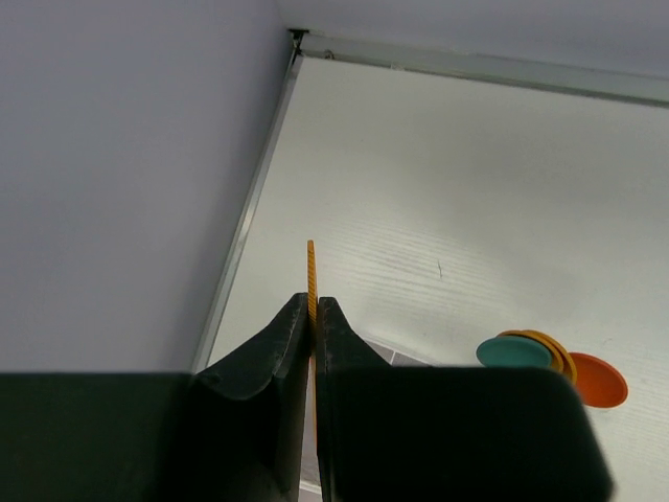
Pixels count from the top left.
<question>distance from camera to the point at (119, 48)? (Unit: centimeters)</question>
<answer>26.4 cm</answer>
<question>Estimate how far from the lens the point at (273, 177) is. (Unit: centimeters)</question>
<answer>42.7 cm</answer>
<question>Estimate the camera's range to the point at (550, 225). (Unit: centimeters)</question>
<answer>36.2 cm</answer>
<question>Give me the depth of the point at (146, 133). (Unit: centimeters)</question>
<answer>30.7 cm</answer>
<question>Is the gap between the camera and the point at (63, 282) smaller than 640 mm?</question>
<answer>yes</answer>
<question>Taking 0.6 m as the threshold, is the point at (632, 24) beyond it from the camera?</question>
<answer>no</answer>
